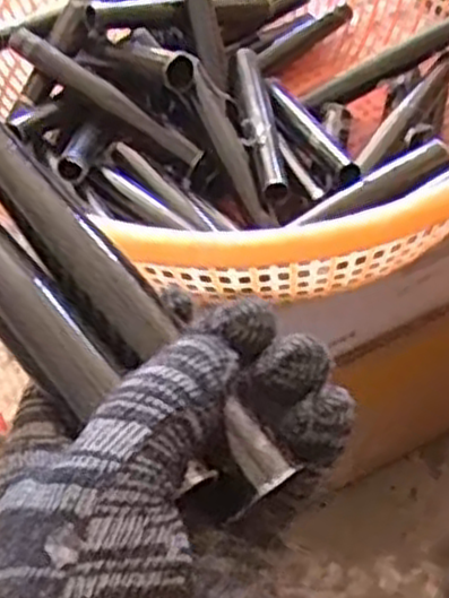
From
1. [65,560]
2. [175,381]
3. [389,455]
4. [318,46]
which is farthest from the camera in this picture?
[389,455]

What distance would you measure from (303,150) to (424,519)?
0.37 m

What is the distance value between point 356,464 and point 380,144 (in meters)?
0.34

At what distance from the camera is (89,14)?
23.75 inches

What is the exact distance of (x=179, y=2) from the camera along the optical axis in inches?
24.45

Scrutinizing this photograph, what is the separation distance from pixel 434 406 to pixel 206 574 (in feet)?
1.99

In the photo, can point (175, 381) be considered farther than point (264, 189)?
No

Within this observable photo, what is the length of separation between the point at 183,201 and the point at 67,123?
0.11m

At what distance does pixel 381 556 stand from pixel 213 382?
57.1 cm

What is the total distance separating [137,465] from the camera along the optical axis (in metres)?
0.20

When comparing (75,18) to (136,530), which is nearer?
(136,530)

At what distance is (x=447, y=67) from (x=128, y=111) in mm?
225

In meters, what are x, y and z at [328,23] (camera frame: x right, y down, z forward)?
(0.081, -0.214, 0.680)

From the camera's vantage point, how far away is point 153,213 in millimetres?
540

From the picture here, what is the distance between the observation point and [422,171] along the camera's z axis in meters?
0.55

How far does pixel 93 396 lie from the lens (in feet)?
0.78

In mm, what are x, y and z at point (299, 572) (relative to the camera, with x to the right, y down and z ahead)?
(64, 233, 720)

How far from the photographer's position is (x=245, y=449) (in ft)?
0.77

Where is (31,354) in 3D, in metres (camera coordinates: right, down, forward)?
(-0.054, 0.016, 0.243)

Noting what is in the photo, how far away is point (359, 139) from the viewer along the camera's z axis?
2.093 ft

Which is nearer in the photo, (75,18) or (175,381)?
(175,381)

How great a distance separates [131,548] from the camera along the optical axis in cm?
18.8

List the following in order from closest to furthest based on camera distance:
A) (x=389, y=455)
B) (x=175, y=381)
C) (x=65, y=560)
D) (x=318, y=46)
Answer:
(x=65, y=560)
(x=175, y=381)
(x=318, y=46)
(x=389, y=455)
